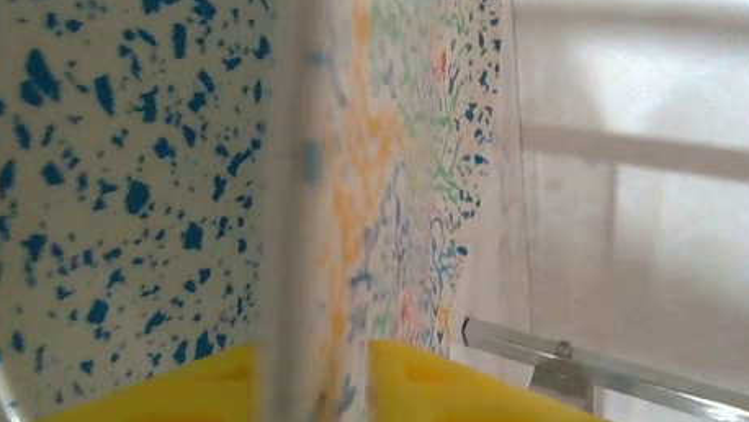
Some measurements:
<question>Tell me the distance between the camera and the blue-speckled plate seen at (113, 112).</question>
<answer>Roughly 11.4 cm from the viewpoint.</answer>
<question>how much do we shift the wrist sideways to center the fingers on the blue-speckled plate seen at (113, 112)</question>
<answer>Probably 3.9 cm left.</answer>
